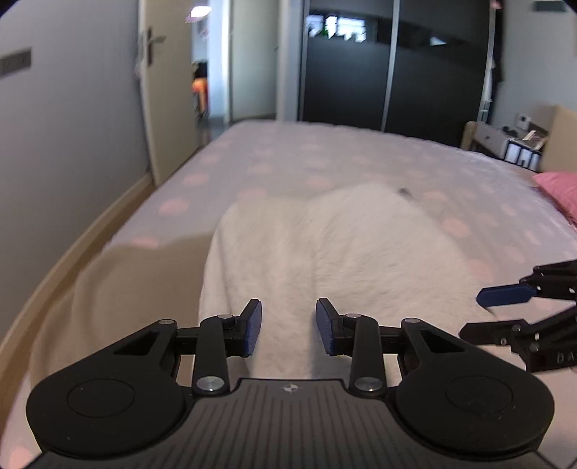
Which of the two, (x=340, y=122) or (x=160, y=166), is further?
(x=340, y=122)

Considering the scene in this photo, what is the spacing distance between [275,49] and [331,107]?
135.2 cm

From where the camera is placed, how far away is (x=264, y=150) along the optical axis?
0.851m

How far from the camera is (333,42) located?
1628 millimetres

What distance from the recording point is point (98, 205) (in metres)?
1.190

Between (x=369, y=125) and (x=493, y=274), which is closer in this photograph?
(x=493, y=274)

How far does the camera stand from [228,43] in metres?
2.448

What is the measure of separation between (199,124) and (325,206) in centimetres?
311.1

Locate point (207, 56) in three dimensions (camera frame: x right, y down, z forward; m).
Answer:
(-0.988, -2.241, 2.553)

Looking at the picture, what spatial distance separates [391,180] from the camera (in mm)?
723

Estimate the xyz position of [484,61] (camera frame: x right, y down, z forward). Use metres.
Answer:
(1.645, -1.546, 1.434)

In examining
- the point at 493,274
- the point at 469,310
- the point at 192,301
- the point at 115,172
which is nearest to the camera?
the point at 469,310

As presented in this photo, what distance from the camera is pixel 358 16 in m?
1.459

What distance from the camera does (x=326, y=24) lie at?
1545mm

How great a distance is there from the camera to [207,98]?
9.695 feet

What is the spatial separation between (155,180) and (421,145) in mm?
1618

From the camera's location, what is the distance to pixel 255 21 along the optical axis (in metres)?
2.315

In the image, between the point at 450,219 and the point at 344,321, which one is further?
the point at 450,219

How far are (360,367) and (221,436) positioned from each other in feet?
0.135

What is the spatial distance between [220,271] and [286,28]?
2.124 meters

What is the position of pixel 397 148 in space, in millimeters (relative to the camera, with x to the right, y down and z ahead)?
(436, -389, 992)

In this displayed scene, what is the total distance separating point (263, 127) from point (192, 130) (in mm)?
1279

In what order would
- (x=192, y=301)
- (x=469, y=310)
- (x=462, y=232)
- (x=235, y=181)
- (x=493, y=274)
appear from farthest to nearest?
(x=235, y=181) → (x=462, y=232) → (x=493, y=274) → (x=192, y=301) → (x=469, y=310)
